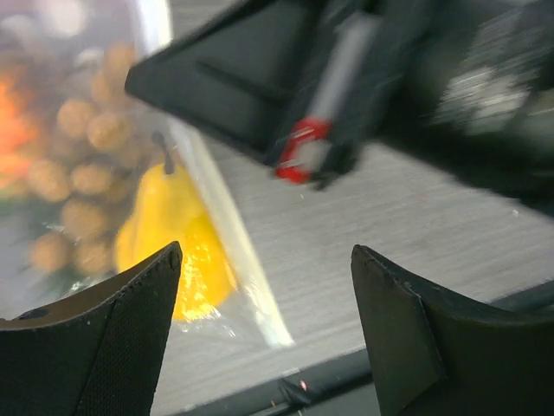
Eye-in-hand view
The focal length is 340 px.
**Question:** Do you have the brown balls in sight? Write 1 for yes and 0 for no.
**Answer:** 1

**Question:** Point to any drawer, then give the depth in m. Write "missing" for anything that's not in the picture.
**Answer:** missing

